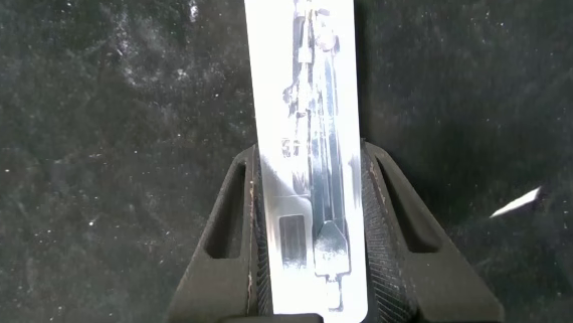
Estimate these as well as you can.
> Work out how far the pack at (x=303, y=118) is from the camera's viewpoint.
11.4 centimeters.
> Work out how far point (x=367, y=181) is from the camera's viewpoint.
10.9 centimeters.
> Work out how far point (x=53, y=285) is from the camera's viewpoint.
13.3 centimeters.
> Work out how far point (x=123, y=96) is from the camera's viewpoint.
12.4 centimeters.
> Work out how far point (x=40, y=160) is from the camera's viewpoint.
12.7 centimeters.
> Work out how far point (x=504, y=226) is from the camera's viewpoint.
13.4 centimeters.
